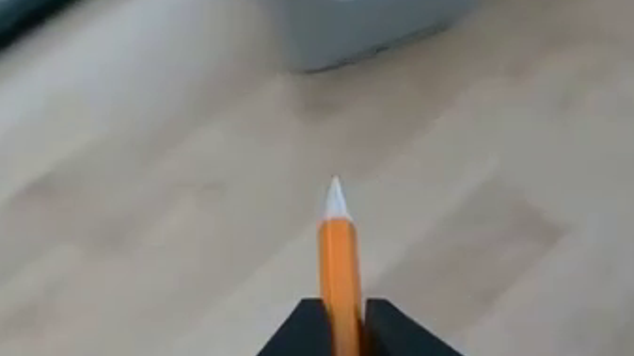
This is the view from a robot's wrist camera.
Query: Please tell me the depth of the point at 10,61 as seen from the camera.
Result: about 410 millimetres
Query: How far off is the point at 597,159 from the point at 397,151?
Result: about 102 millimetres
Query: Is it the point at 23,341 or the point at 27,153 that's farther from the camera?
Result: the point at 27,153
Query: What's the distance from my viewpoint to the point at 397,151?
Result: about 337 millimetres
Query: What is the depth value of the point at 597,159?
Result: about 322 millimetres
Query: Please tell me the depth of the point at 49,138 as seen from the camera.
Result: about 370 millimetres
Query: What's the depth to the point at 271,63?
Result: about 383 millimetres
